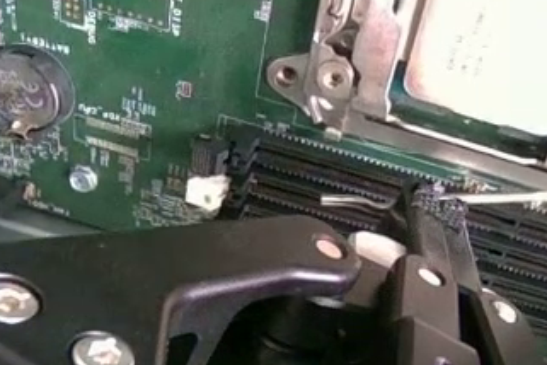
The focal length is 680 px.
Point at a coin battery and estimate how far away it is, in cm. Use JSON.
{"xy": [19, 89], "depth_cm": 17.2}
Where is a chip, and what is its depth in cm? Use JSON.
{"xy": [518, 12], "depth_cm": 14.3}
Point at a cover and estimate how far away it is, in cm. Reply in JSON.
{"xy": [368, 19], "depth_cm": 14.9}
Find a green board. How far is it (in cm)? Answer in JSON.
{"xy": [169, 19], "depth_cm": 16.3}
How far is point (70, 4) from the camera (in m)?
0.164
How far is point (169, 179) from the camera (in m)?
0.189
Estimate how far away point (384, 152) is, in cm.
17.3
